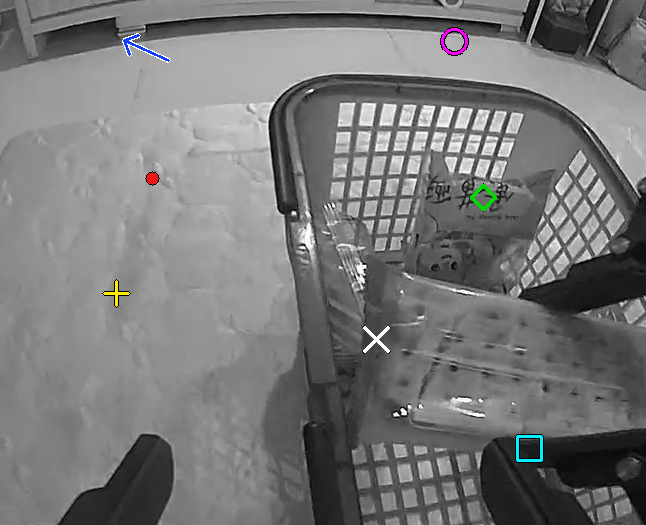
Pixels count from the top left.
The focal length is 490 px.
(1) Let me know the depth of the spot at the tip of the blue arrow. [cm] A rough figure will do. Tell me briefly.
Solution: Close to 133 centimetres.
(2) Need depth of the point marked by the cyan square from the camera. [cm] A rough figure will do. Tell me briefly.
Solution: Estimated at 14 centimetres.
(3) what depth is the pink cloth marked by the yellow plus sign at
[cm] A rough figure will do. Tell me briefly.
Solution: Close to 29 centimetres.
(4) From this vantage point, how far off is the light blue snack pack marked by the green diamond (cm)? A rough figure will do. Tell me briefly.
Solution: 26 centimetres or so.
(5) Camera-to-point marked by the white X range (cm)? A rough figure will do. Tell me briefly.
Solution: Close to 16 centimetres.
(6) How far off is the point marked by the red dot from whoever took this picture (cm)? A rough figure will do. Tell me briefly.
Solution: Estimated at 36 centimetres.
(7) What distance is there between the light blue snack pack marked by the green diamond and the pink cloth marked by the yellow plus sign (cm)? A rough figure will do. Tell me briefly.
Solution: I get 23 centimetres.
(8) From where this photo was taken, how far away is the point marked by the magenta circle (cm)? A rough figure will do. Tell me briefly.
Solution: About 148 centimetres from the camera.
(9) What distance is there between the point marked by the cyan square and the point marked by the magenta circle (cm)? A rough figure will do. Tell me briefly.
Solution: It's about 161 centimetres.
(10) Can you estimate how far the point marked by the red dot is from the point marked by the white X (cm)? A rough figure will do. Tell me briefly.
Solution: Estimated: 27 centimetres.
